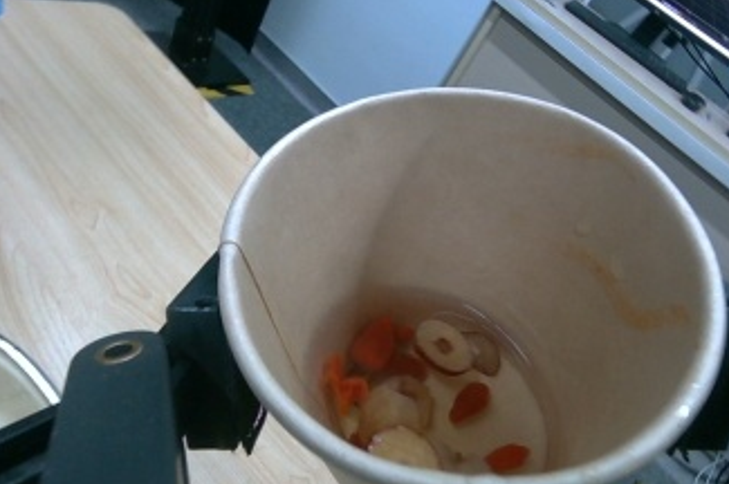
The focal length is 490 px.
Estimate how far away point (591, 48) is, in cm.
124.5
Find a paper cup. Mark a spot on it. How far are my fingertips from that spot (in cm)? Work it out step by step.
Where the fingertips would meet: pixel (436, 248), depth ~ 11.2 cm
Paper cup: pixel (460, 193), depth ~ 12.0 cm
Ahead = object depth - fingertip depth = 12.0 - 11.2 = 0.8 cm
Right of the fingertips ~ 0.7 cm
Down from the fingertips ~ -1.3 cm
Distance = sqrt(ahead**2 + right**2 + down**2) = sqrt(0.8**2 + 0.7**2 + (-1.3)**2) = 1.7 cm
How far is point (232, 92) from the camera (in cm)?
162.9
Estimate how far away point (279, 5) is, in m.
1.728
